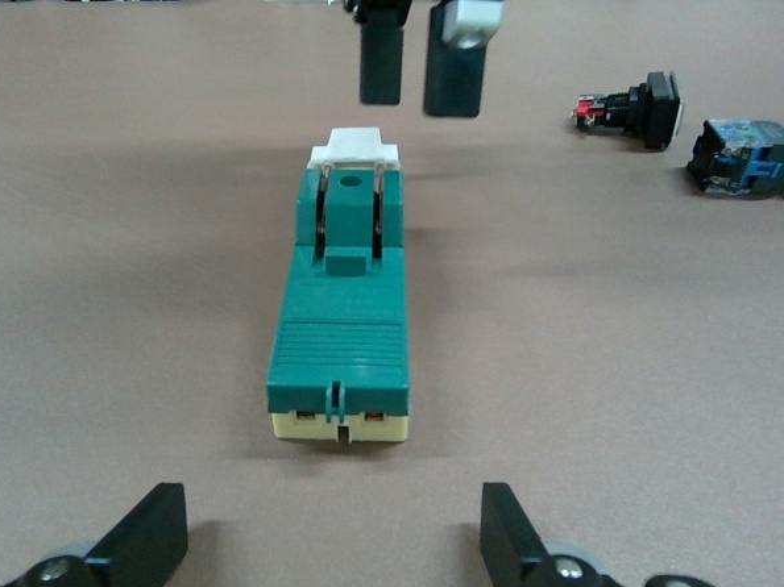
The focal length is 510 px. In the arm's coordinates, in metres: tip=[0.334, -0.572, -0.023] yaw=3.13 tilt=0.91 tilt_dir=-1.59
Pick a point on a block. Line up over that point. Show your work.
Block: pixel (339, 308)
Where the gripper would land: (334, 514)
Gap right in the image ≈ 0.001 m
Gap up in the image ≈ 0.052 m
Image right, in the arm's axes = (cos(yaw), sin(yaw)) = (cos(3.13), sin(3.13)) = (-1.000, 0.012)
Image up, in the arm's axes = (-sin(yaw), cos(yaw)) = (-0.012, -1.000)
Move = gap right × image right + gap up × image up = 0.001 × (-1.000, 0.012) + 0.052 × (-0.012, -1.000) = (-0.002, -0.052) m
Goal = tip + move = (0.334, -0.572) + (-0.002, -0.052) = (0.332, -0.624) m
Length of the move = √((-0.002)² + (-0.052)²) = 0.052 m
Lined up to begin with (within 0.02 m)? 0.052 ≥ 0.02, so no
